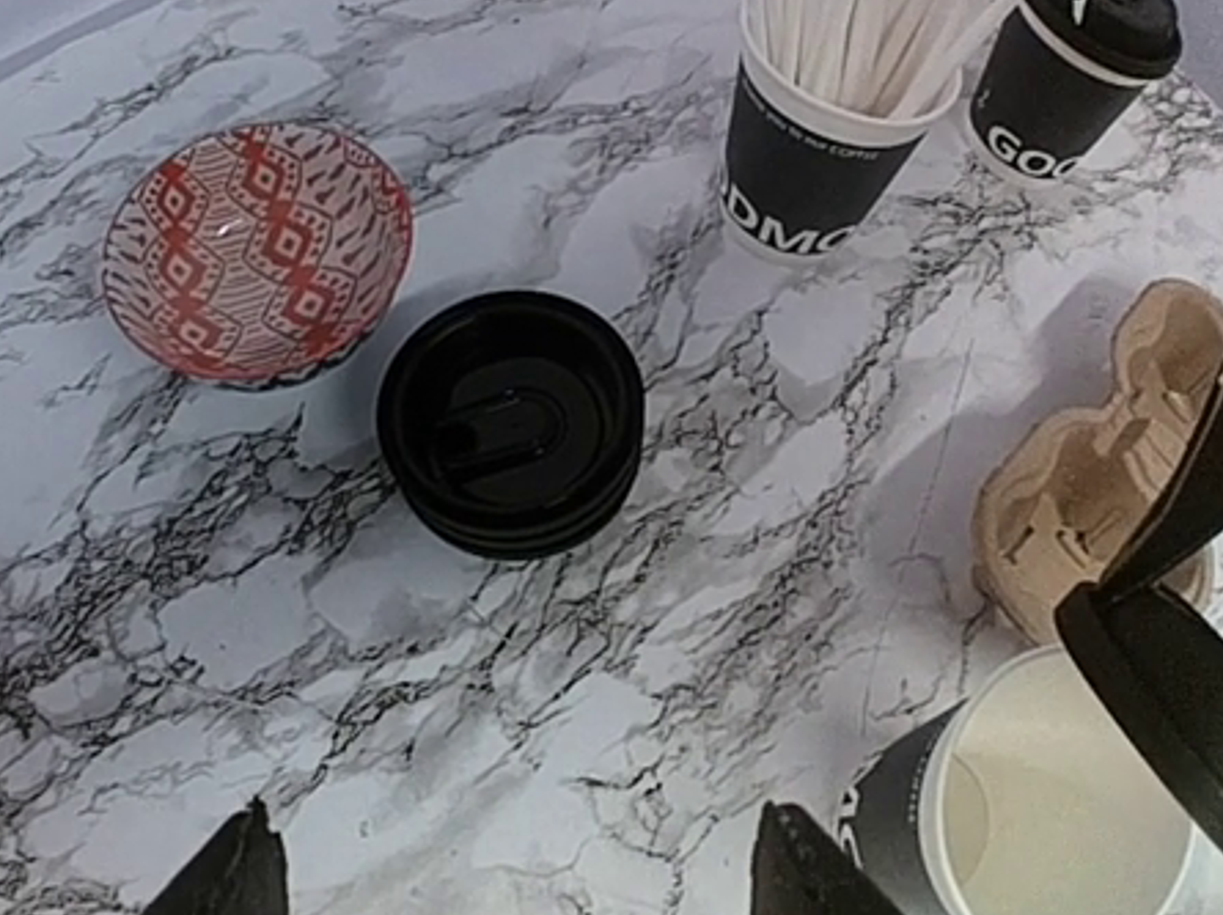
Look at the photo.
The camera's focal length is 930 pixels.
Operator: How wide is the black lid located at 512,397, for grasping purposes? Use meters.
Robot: 0.089 m
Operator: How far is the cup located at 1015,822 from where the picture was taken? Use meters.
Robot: 0.264 m
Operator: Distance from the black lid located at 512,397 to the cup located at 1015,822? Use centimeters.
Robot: 23.8 cm
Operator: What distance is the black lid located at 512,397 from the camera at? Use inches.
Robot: 13.0 in
